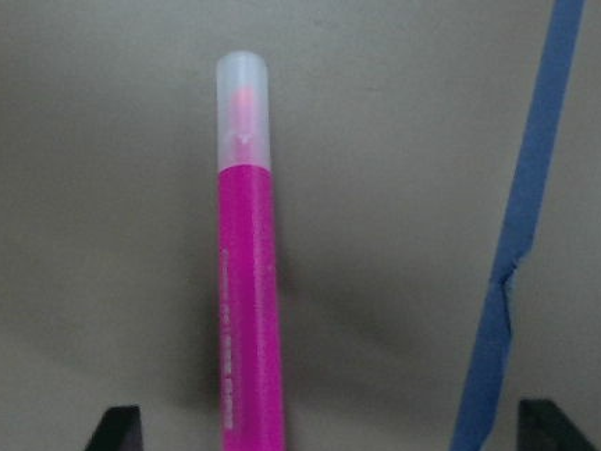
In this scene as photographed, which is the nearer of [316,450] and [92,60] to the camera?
[316,450]

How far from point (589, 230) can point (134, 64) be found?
148 millimetres

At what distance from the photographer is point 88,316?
0.18 meters

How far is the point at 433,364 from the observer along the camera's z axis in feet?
0.61

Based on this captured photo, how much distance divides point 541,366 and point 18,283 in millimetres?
149

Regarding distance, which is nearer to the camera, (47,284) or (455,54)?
(47,284)

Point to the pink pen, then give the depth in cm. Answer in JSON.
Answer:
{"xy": [249, 329], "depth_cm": 17.2}

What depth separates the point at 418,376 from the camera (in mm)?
184

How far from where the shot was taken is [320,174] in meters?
0.20

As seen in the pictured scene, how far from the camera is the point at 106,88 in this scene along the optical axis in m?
0.20

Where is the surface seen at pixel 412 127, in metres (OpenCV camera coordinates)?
(0.035, -0.031, 0.202)

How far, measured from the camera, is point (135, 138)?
0.636 feet

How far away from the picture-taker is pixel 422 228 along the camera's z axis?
0.19 meters

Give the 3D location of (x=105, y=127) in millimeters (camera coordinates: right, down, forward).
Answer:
(-59, -30, 194)

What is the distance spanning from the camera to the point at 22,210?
186 millimetres

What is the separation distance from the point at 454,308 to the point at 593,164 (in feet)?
0.21
